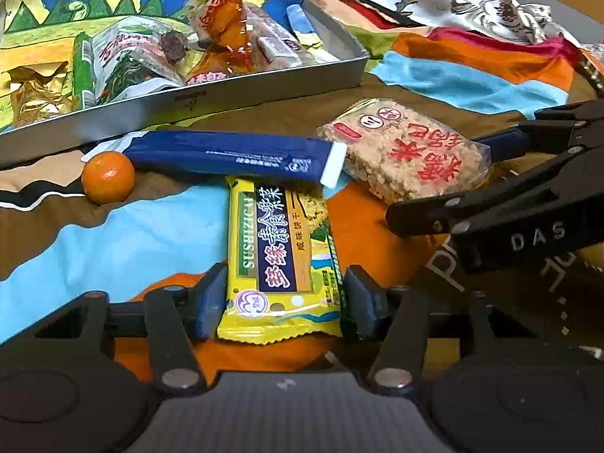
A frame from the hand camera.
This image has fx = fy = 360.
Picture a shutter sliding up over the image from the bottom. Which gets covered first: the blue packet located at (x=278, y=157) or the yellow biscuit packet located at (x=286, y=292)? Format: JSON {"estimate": "the yellow biscuit packet"}
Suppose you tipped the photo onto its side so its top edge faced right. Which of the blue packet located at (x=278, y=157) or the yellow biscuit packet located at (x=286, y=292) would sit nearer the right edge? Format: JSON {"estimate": "the blue packet"}
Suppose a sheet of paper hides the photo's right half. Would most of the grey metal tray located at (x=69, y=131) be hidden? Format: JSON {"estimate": "no"}
